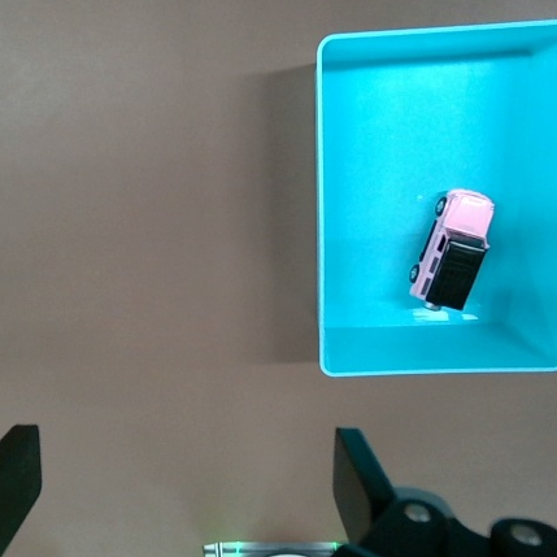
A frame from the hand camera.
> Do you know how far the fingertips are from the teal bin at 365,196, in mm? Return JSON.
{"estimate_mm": 399}
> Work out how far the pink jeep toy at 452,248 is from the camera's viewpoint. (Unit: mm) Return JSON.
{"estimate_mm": 481}
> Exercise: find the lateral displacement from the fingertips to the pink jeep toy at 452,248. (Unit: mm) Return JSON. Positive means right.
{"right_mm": 232}
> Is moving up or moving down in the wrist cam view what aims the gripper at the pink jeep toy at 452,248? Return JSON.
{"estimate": "up"}
